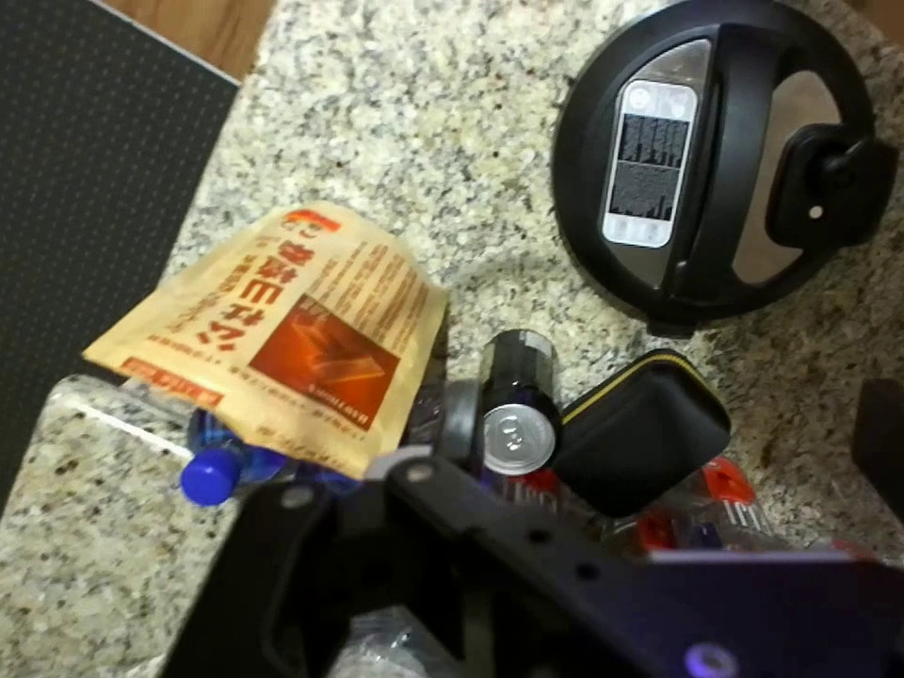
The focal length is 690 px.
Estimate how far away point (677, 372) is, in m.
0.543
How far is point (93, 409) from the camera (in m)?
0.471
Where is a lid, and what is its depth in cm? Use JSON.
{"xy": [722, 167], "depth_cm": 43.0}
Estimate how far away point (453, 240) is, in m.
0.531
